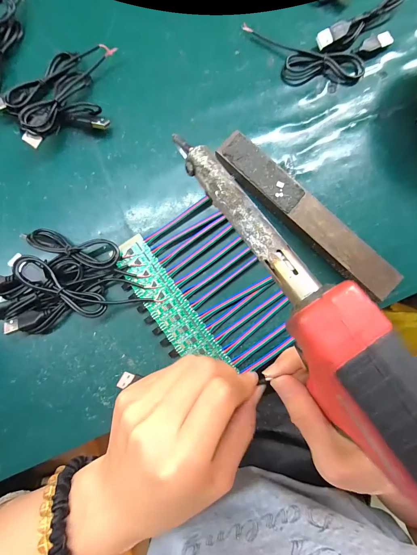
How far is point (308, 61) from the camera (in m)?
0.26
